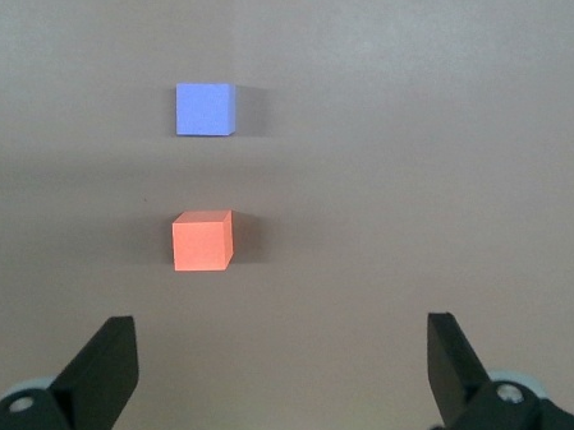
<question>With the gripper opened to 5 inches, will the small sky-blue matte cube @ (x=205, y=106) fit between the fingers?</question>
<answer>yes</answer>
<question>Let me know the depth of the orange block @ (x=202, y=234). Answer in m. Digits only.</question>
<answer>0.591</answer>
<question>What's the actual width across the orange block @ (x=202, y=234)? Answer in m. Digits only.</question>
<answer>0.070</answer>
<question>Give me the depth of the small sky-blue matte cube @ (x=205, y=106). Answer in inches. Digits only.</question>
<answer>22.4</answer>
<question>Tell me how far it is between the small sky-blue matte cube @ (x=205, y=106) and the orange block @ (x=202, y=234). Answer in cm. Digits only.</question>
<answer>15.3</answer>
